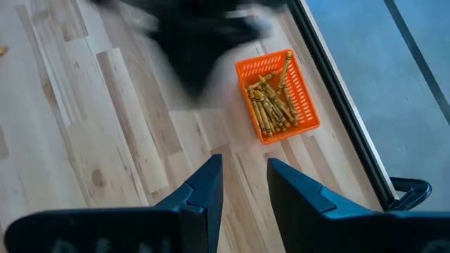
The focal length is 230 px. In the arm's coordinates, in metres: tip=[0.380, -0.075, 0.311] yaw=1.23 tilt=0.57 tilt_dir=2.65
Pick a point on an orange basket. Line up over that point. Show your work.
Orange basket: pixel (309, 105)
Where the gripper would land: (217, 171)
Offset right in the image ~ 0.162 m
Offset up in the image ~ 0.117 m
Image right, in the arm's axes = (cos(yaw), sin(yaw)) = (cos(1.23), sin(1.23)) = (0.334, 0.942)
Image up, in the arm's axes = (-sin(yaw), cos(yaw)) = (-0.942, 0.334)
Move = offset right * image right + offset up * image up = 0.162 * (0.334, 0.942) + 0.117 * (-0.942, 0.334) = (-0.056, 0.192) m
Target = tip + move = (0.380, -0.075) + (-0.056, 0.192) = (0.324, 0.117) m
Distance to move = sqrt((-0.056)**2 + 0.192**2) = 0.200 m
Already lined up (within 0.02 m)? 0.200 >= 0.02, so no
